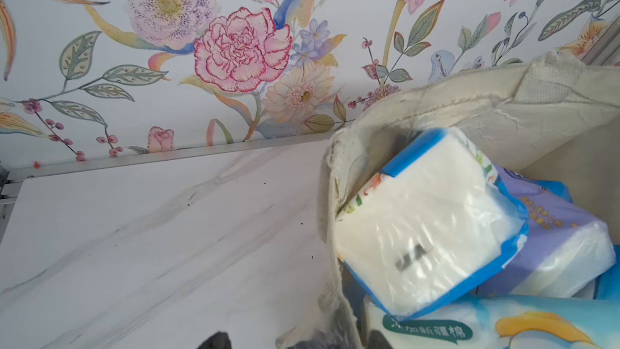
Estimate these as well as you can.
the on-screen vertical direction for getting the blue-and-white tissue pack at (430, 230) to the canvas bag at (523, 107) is up
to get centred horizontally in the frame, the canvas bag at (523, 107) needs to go left.
